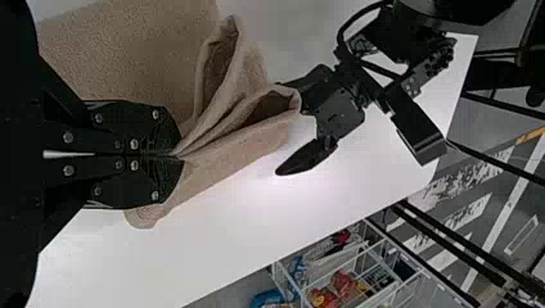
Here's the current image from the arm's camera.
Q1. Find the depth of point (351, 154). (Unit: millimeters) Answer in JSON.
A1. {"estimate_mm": 532}

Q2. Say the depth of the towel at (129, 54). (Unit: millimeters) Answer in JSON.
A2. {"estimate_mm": 267}

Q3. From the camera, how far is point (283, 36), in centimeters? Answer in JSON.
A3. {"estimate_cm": 35.7}

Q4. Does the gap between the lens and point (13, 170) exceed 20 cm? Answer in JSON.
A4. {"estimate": false}

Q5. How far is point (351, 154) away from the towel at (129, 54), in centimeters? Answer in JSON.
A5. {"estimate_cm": 40.1}

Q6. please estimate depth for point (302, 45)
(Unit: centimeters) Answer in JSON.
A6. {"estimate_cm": 37.8}

